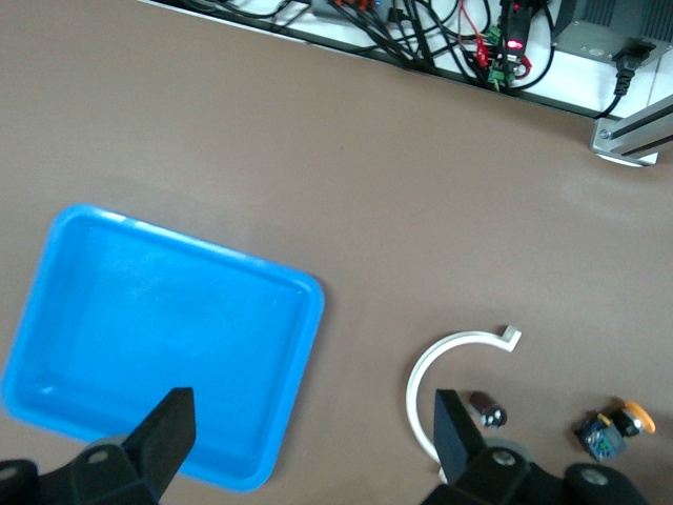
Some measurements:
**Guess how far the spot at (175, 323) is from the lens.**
Along the camera's viewing axis, the spot at (175, 323) is 0.500 m out.

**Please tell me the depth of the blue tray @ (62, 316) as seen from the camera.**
The blue tray @ (62, 316) lies at roughly 0.501 m from the camera.

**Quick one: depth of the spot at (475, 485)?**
From where the picture was taken, the spot at (475, 485) is about 0.090 m away.

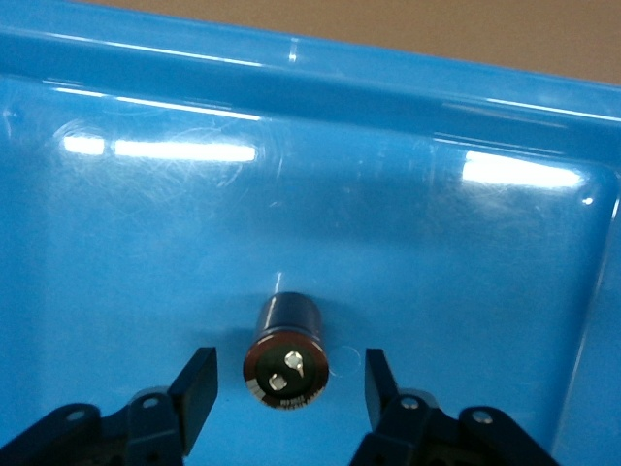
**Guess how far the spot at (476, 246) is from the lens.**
Along the camera's viewing axis, the spot at (476, 246) is 0.175 m out.

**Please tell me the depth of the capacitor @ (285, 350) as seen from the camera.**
The capacitor @ (285, 350) lies at roughly 0.131 m from the camera.

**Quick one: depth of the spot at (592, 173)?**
From where the picture was taken, the spot at (592, 173) is about 0.170 m away.

